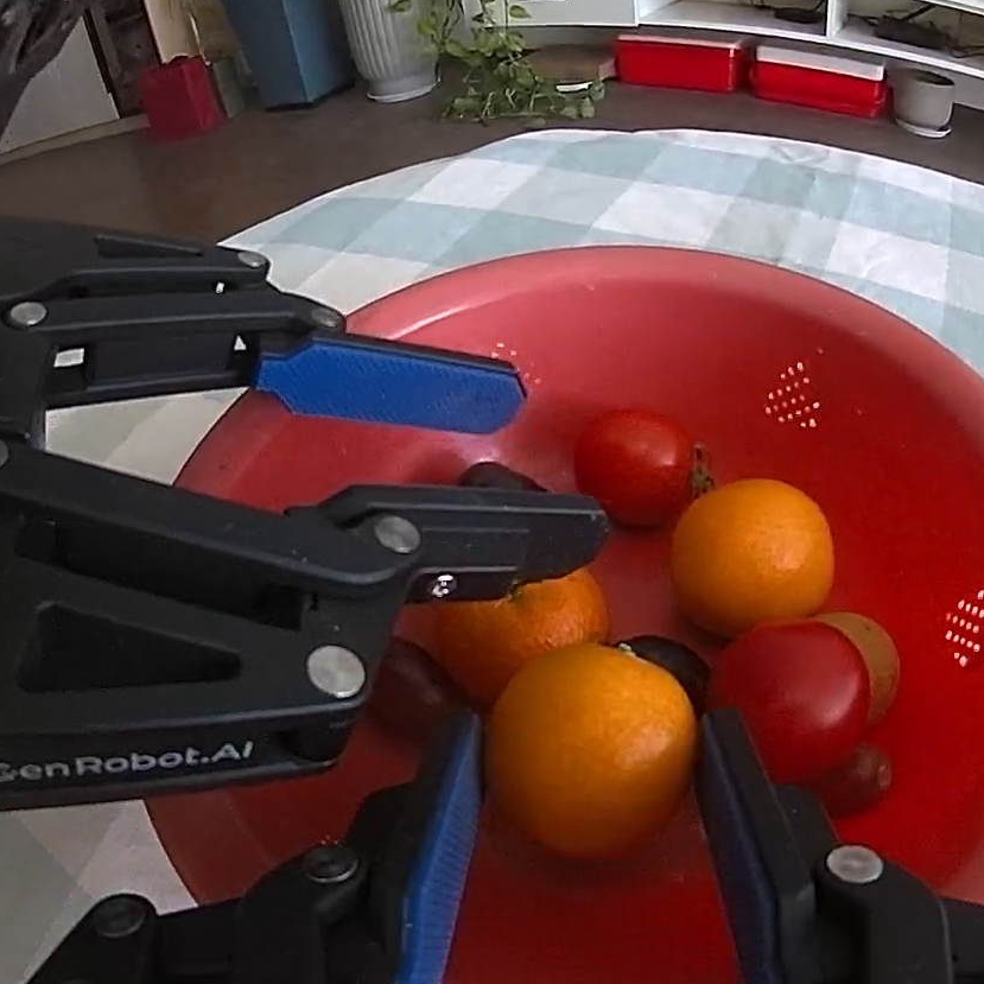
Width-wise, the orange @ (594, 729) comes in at 0.03 metres.
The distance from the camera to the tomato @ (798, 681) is 0.13 metres.
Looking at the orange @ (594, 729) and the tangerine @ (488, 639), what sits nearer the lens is the orange.
